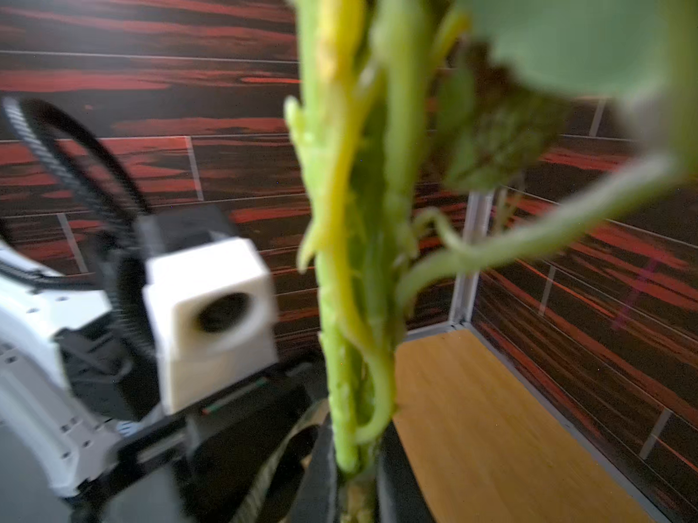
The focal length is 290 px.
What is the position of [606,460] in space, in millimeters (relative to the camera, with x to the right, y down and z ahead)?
(458, 332, 518)

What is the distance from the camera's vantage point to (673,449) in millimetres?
427

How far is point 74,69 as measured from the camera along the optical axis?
1.471ft

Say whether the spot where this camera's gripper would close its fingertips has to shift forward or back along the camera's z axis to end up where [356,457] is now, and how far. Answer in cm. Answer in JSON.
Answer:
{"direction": "back", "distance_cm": 1.9}

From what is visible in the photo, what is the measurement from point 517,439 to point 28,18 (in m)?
1.008

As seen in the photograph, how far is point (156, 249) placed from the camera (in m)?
0.101

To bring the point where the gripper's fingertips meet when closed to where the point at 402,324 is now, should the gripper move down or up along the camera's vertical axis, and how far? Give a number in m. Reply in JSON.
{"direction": "up", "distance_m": 0.036}

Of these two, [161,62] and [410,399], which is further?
[410,399]

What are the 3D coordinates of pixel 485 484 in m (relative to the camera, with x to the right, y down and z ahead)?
(0.229, 0.349, 0.491)

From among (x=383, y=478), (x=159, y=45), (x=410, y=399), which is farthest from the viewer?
(x=410, y=399)

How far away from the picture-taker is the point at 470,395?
25.46 inches

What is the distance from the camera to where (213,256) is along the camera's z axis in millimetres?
97

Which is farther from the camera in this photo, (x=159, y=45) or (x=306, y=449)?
(x=159, y=45)

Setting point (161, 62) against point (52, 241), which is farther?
point (52, 241)

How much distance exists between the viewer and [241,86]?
1.702 ft

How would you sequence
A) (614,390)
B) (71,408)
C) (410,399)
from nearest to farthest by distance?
(71,408), (614,390), (410,399)

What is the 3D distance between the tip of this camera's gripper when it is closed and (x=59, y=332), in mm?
251

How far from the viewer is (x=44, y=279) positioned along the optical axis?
0.777 feet

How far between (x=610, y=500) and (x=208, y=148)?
0.876m

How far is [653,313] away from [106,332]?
0.665 m

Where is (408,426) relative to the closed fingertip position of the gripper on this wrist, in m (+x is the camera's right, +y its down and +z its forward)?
(0.116, 0.256, 0.488)

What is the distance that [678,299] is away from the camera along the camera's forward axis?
1.306 ft

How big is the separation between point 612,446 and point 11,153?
1.102m

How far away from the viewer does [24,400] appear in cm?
30.8

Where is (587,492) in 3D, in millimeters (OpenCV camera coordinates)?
(388, 352, 474)

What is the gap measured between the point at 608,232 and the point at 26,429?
0.810 meters

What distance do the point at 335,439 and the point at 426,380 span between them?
26.40 inches
